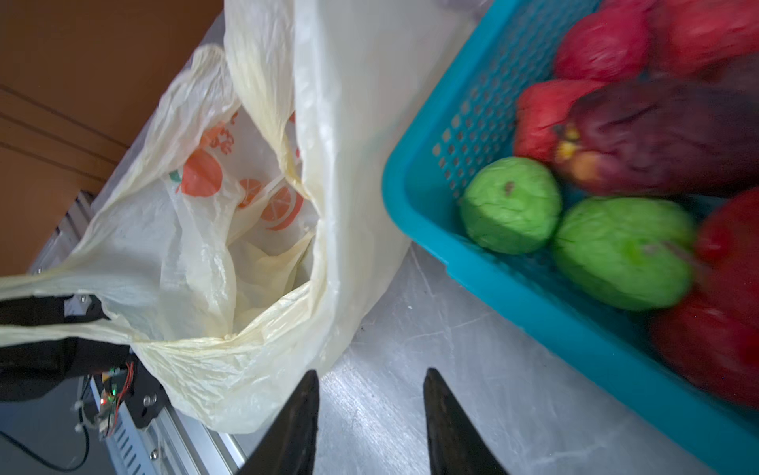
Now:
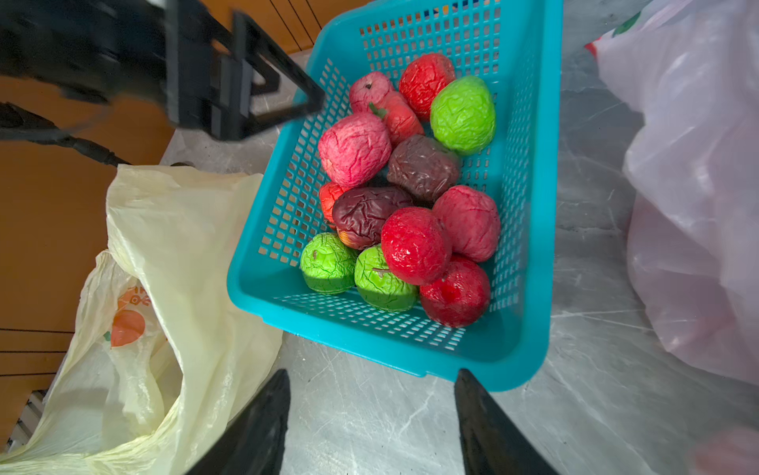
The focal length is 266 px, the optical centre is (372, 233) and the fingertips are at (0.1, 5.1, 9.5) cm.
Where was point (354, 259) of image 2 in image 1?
[561, 216]
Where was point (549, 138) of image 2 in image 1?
out of view
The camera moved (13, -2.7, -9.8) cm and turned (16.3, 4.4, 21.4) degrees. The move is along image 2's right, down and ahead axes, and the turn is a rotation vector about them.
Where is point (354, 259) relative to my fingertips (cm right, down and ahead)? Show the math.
In image 1: (561, 216)
Lens distortion: small
Corrected for the turn = (561, 216) rotated by (-16.3, -4.4, -21.4) degrees = (526, 229)
Parallax in x = 526 - 354 = 172 px
Pixels from centre = 526 - 372 = 154 px
Depth = (focal length * move right - pixels from centre * move ahead) / parallax = (266 * 13 - 154 * (-9.8)) / 172 = (3458 - (-1509.2)) / 172 = 4967.2 / 172 = 28.9 cm
Right of the camera ~ -2.0 cm
Down from the camera ~ 2.6 cm
Offset = (right, down, depth) - fingertips = (-2.0, 2.6, 28.9) - (0.1, 5.1, 9.5) = (-2.1, -2.5, 19.4) cm
Between the fingers? no
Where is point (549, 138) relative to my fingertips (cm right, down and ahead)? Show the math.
In image 1: out of view, so can't triangulate
Depth ~ 18.3 cm
Right of the camera ~ 12.2 cm
Down from the camera ~ -6.1 cm
Offset = (right, down, depth) - fingertips = (12.2, -6.1, 18.3) - (0.1, 5.1, 9.5) = (12.1, -11.2, 8.8) cm
Between the fingers? no
